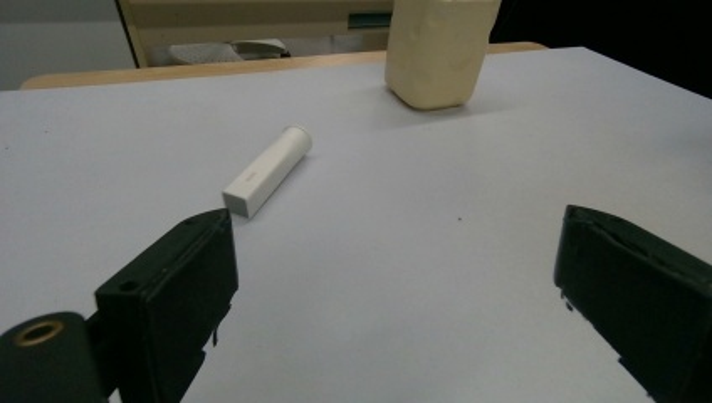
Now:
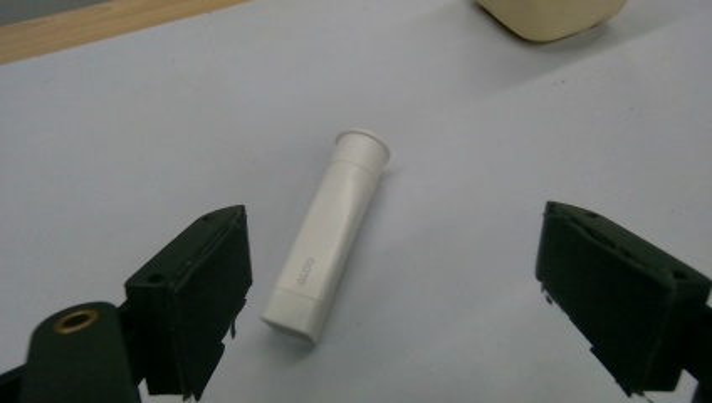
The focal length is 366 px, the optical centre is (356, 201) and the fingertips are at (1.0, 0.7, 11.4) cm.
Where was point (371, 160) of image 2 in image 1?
[301, 141]
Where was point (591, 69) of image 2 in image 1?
[448, 125]
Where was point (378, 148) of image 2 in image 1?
[306, 137]
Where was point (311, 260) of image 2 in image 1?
[254, 173]
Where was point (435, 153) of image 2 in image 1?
[342, 152]
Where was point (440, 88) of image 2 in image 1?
[354, 125]
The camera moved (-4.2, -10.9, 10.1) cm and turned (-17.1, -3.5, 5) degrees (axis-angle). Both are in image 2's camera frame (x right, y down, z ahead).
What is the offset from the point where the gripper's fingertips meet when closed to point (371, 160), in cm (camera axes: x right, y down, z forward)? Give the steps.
Match in image 1: (301, 141)
Lens distortion: small
With the camera's turn undone = (301, 141) rotated by (17.1, 3.5, -5) degrees = (309, 25)
Disparity in y = 25 − 160 = -135 px
Pixels from centre = 25 − 201 = -176 px
Depth = (focal length × move down − pixels from centre × move ahead) / disparity = (366 × (-10.9) − (-176) × 10.1) / (-135) = (-3989.4 − (-1777.6)) / (-135) = -2211.8 / (-135) = 16.4 cm
Right of the camera = (x − centre x) × depth / focal length = (371 − 356) × 16.4 / 366 = 0.7 cm
Down from the camera = (y − centre y) × depth / focal length = (160 − 201) × 16.4 / 366 = -1.8 cm
Offset = (right, down, depth) − fingertips = (0.7, -1.8, 16.4) − (1.0, 0.7, 11.4) = (-0.3, -2.5, 5.0) cm
Between the fingers? no
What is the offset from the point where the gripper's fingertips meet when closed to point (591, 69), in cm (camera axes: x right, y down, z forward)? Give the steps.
Match in image 1: (448, 125)
Lens distortion: small
With the camera's turn undone = (448, 125) rotated by (17.1, 3.5, -5) degrees = (472, -14)
Disparity in x = 472 − 591 = -119 px
Pixels from centre = 472 − 356 = 116 px
Depth = (focal length × move right − pixels from centre × move ahead) / disparity = (366 × (-4.2) − 116 × 10.1) / (-119) = (-1537.2 − 1171.6) / (-119) = -2708.8 / (-119) = 22.8 cm
Right of the camera ≈ 14.9 cm
Down from the camera ≈ -8.3 cm
Offset = (right, down, depth) − fingertips = (14.9, -8.3, 22.8) − (1.0, 0.7, 11.4) = (13.9, -9.0, 11.4) cm
Between the fingers? no
